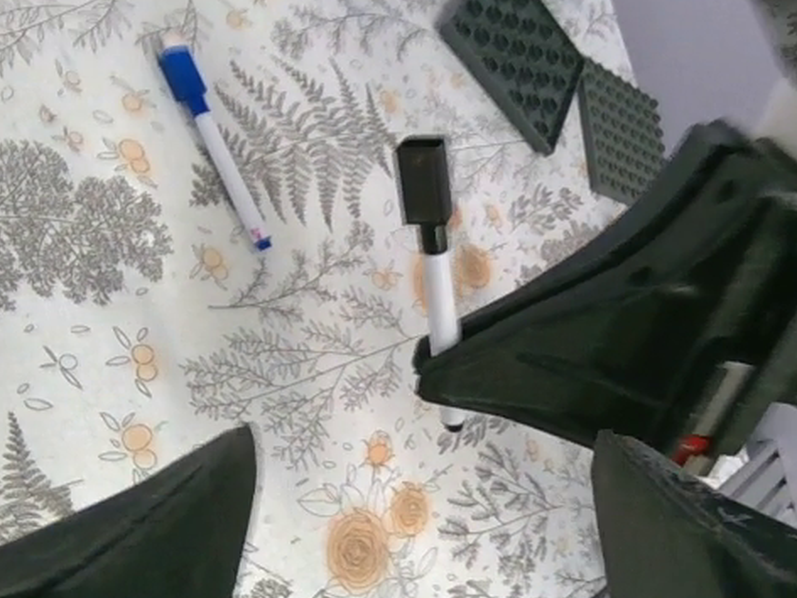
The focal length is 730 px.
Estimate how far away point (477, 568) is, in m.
0.433
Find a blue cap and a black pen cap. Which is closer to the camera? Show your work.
Blue cap: pixel (174, 58), depth ≈ 34.5 cm
Black pen cap: pixel (422, 166), depth ≈ 19.8 cm
Depths: 19.8 < 34.5
Closer: black pen cap
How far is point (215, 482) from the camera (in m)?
0.119
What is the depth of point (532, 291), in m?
0.236
